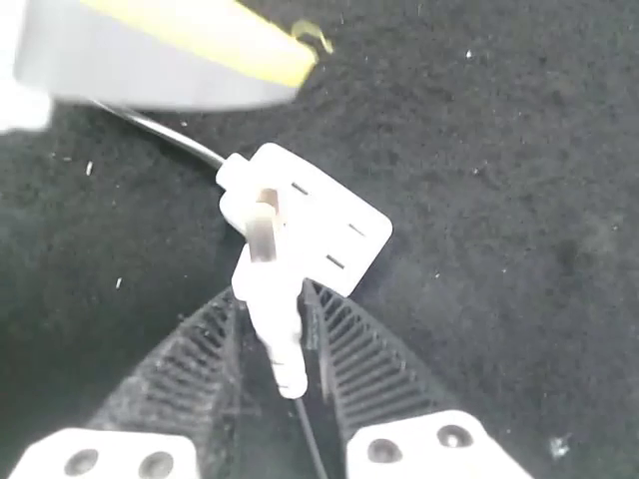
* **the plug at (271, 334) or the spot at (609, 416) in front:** the plug at (271, 334)
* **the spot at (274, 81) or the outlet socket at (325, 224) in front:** the spot at (274, 81)
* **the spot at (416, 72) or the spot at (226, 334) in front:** the spot at (226, 334)
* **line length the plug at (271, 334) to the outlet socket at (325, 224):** 3.7 centimeters
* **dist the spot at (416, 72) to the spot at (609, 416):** 14.0 centimeters
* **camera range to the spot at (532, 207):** 16.6 centimeters
